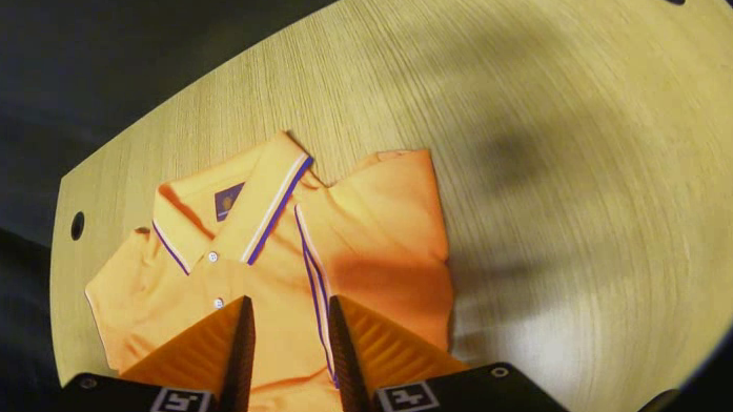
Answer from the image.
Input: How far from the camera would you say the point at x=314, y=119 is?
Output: 264 millimetres.
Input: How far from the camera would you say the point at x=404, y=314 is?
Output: 188 millimetres.
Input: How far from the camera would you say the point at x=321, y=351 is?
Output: 205 millimetres.
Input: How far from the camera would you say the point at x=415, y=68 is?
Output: 240 millimetres.
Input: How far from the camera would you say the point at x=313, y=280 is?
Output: 217 millimetres.
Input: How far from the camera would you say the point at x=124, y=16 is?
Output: 221 millimetres.
